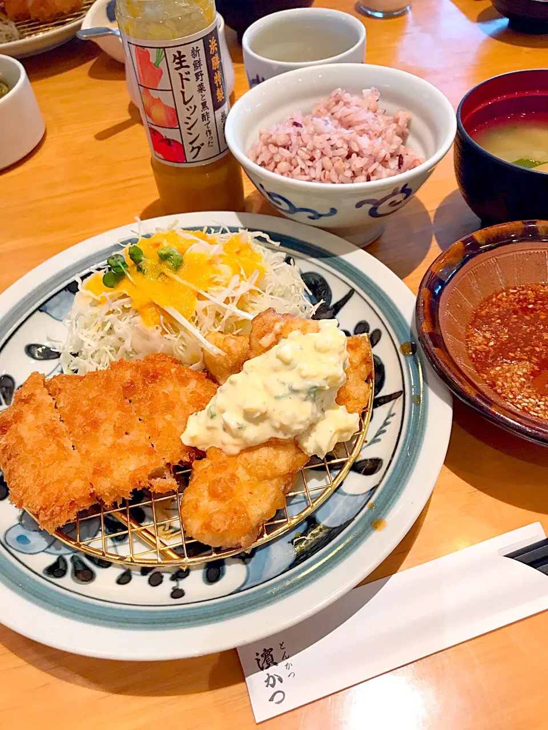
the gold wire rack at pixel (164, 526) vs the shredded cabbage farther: The shredded cabbage.
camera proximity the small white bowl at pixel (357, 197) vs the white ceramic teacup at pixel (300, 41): The small white bowl.
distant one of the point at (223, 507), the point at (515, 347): The point at (515, 347).
